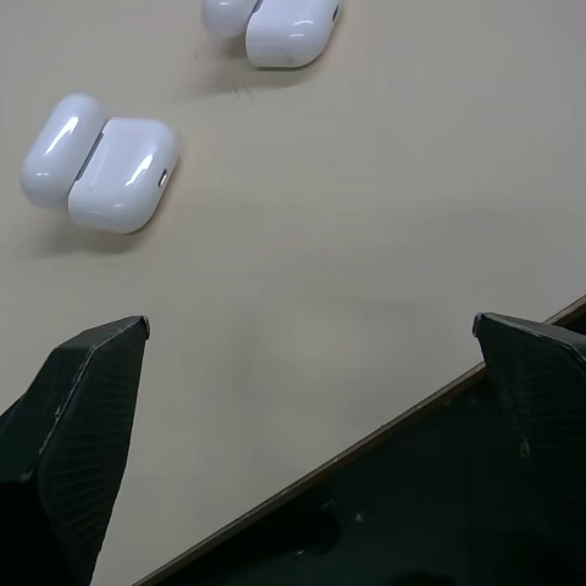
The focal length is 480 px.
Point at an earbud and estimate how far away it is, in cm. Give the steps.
Pixel: (110, 167)
Endpoints: (38, 135), (161, 192)
Span in the image = √((161 − 38)² + (192 − 135)²) = 136 px
True span ≈ 5.1 cm
Depth = focal length × true span ÷ span in the image = 480 × 5.1 ÷ 136 = 18.0 cm
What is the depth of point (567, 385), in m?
0.071
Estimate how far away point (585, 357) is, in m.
0.069
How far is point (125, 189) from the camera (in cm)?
18.1
